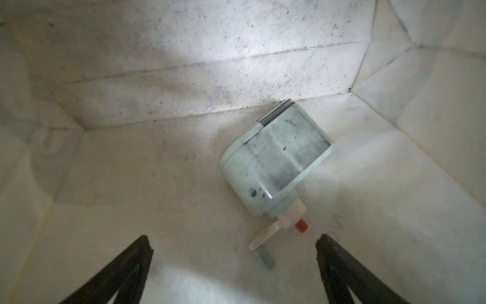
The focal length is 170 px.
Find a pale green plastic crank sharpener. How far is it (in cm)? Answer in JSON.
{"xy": [274, 160], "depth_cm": 14.0}
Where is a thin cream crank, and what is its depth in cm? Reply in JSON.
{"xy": [263, 234], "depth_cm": 15.2}
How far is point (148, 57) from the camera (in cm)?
17.1
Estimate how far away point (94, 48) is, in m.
0.158
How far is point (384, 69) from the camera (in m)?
0.191
